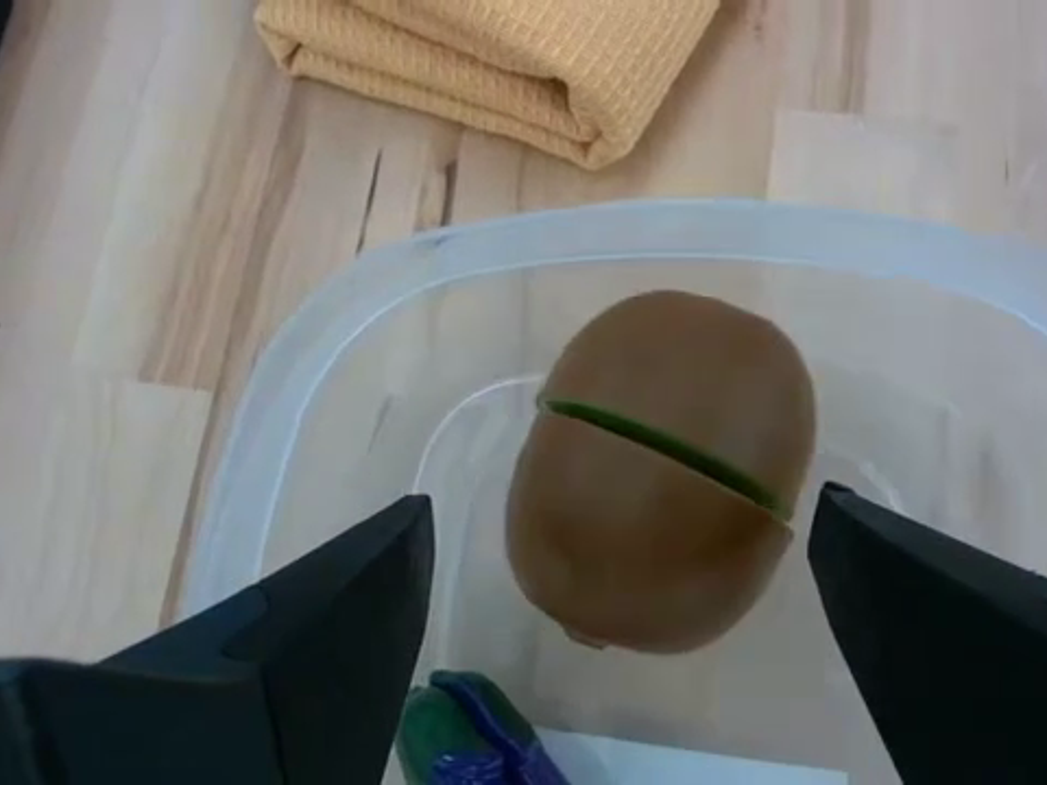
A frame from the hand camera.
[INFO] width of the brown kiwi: 5 centimeters
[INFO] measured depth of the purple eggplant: 13 centimeters
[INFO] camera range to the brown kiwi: 11 centimeters
